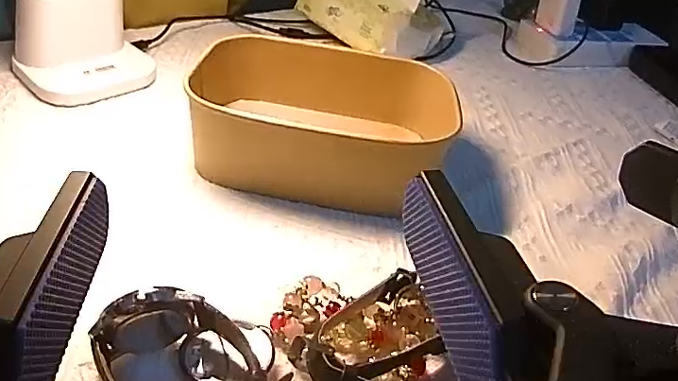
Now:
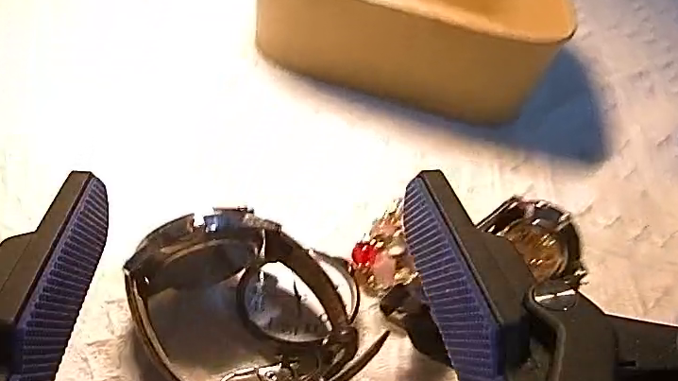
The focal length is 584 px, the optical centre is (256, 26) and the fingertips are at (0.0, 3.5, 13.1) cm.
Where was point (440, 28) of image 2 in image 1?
[348, 142]
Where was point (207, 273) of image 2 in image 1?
[154, 339]
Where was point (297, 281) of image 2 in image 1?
[225, 343]
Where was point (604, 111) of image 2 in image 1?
[507, 192]
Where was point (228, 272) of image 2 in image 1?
[171, 339]
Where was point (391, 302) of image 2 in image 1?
[297, 353]
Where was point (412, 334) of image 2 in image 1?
[319, 378]
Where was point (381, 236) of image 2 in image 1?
[289, 306]
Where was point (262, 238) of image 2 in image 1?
[192, 310]
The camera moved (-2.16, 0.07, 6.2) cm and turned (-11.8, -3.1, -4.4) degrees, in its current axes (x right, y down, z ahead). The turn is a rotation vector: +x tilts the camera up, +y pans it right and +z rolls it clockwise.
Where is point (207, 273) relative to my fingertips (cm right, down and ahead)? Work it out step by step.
Same point in image 1: (154, 339)
Lens distortion: too large to triangulate
Estimated depth ≈ 16.7 cm
Right of the camera ≈ -1.5 cm
Down from the camera ≈ 7.6 cm
Offset = (right, down, depth) − fingertips = (-1.5, 7.6, 16.7) − (0.0, 3.5, 13.1) = (-1.5, 4.1, 3.6) cm
Between the fingers? no
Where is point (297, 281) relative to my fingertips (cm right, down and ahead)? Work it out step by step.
Same point in image 1: (225, 343)
Lens distortion: too large to triangulate
Estimated depth ≈ 17.4 cm
Right of the camera ≈ 1.3 cm
Down from the camera ≈ 8.1 cm
Offset = (right, down, depth) − fingertips = (1.3, 8.1, 17.4) − (0.0, 3.5, 13.1) = (1.3, 4.6, 4.3) cm
Between the fingers? no
